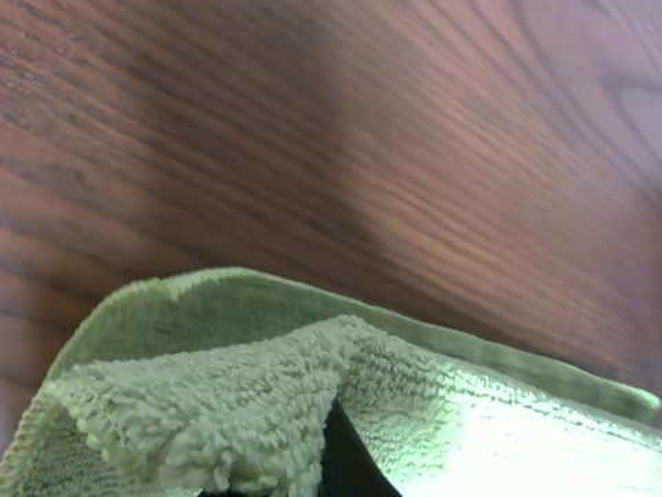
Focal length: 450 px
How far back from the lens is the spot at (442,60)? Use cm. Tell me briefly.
The spot at (442,60) is at a depth of 19.6 cm.

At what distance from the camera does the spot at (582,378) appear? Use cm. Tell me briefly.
Measured from the camera, the spot at (582,378) is 25.2 cm away.

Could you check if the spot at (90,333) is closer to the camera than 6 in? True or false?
true

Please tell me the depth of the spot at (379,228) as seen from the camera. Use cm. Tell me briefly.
The estimated depth of the spot at (379,228) from the camera is 17.3 cm.

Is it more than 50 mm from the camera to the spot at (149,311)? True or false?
true

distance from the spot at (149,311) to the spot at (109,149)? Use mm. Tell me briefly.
The distance separating the spot at (149,311) and the spot at (109,149) is roughly 46 mm.

